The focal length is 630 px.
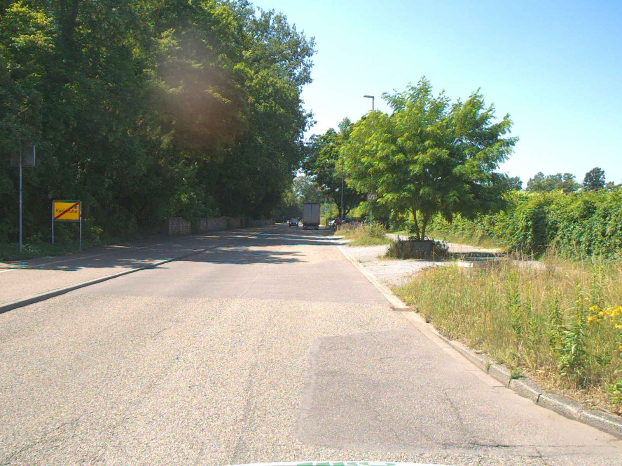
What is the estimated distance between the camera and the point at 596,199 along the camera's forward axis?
19.9 metres

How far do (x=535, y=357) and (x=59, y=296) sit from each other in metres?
8.61

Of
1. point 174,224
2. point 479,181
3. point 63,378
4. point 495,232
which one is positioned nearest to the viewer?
point 63,378

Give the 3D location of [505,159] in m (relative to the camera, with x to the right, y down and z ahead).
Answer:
(7.04, -2.54, 22.62)

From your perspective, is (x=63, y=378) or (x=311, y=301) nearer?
(x=63, y=378)

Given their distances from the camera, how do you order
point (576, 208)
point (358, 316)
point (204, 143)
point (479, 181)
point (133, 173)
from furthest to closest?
1. point (204, 143)
2. point (133, 173)
3. point (479, 181)
4. point (576, 208)
5. point (358, 316)

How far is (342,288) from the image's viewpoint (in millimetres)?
14483

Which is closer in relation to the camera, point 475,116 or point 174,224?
point 475,116

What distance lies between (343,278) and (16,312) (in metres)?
9.35

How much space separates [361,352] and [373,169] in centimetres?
1708

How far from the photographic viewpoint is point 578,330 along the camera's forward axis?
5.74 meters

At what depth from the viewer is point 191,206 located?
47380 millimetres

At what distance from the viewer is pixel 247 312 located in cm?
1002

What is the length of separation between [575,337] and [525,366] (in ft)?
2.14

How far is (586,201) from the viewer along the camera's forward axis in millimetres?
19672

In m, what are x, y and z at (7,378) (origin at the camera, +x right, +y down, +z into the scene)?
(-2.72, 1.25, 5.65)

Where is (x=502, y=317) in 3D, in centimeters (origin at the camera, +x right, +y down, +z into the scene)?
(213, 90, 699)

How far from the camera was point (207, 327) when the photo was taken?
846 centimetres

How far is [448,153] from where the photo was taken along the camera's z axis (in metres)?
23.3

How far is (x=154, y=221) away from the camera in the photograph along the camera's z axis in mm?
39566

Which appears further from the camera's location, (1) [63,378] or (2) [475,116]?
(2) [475,116]

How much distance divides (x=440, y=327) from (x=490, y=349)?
2036mm

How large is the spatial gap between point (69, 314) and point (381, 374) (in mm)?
5317
